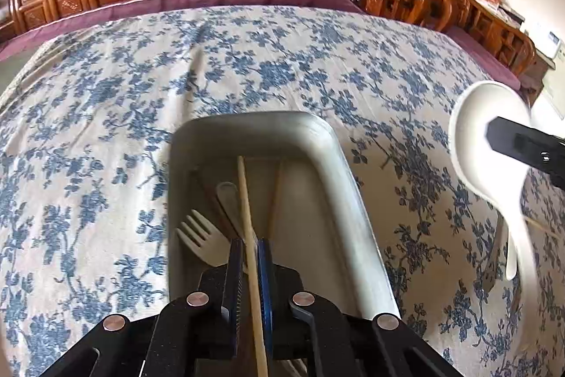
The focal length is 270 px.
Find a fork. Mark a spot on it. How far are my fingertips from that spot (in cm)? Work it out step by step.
Where the fingertips would meet: at (250, 249), depth ~ 13.1 cm
Fork: at (200, 236), depth ~ 18.3 cm
Ahead = object depth - fingertip depth = 18.3 - 13.1 = 5.2 cm
Right of the fingertips ~ -3.4 cm
Down from the fingertips ~ 0.5 cm
Distance = sqrt(ahead**2 + right**2 + down**2) = sqrt(5.2**2 + (-3.4)**2 + 0.5**2) = 6.2 cm
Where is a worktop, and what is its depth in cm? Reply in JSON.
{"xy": [74, 166], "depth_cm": 23.6}
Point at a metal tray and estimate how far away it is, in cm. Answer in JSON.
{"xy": [343, 197], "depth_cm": 18.4}
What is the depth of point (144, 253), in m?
0.190
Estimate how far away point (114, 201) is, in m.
0.215
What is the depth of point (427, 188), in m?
0.234
